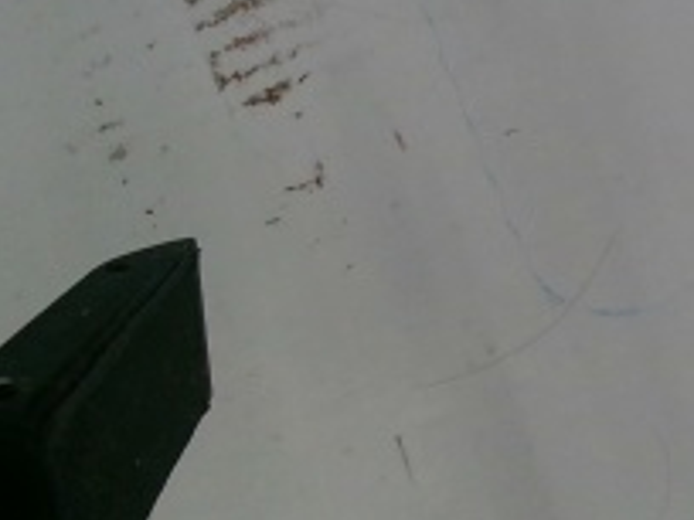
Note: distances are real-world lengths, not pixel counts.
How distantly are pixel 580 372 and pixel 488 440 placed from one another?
39mm

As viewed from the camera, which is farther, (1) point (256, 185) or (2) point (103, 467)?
(1) point (256, 185)

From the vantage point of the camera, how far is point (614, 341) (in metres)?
0.249

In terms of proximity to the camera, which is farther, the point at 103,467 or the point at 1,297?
the point at 1,297

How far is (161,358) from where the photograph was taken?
8.7 cm

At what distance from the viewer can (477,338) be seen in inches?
9.90

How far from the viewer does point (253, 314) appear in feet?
0.838

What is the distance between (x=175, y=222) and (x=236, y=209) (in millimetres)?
21

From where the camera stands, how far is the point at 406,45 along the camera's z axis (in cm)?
26.0

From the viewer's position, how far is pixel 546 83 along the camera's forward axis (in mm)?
257

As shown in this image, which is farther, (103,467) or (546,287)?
(546,287)

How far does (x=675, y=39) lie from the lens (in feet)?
0.842

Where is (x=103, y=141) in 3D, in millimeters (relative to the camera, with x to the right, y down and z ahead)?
(-82, -41, 262)

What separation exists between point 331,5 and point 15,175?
0.122 meters

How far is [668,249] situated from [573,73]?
0.072m

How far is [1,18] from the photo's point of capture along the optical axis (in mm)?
268

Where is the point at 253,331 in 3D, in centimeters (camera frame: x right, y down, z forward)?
(-3.0, 2.4, 25.5)

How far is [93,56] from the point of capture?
26.5cm

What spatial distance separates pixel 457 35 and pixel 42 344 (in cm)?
21.5

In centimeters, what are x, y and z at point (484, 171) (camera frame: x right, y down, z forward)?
(4.9, -3.1, 25.6)
